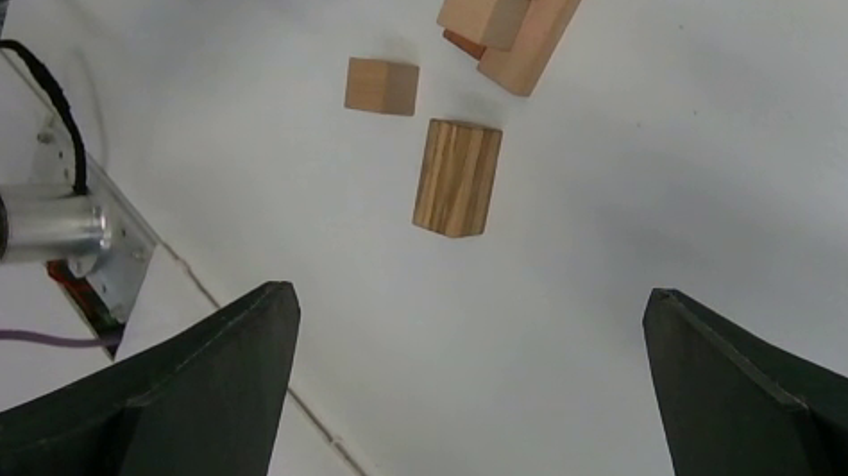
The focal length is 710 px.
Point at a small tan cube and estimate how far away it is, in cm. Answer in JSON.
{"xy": [380, 86], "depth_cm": 39.7}
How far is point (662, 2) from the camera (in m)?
0.334
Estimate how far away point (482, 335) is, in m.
0.400
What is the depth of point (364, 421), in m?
0.453
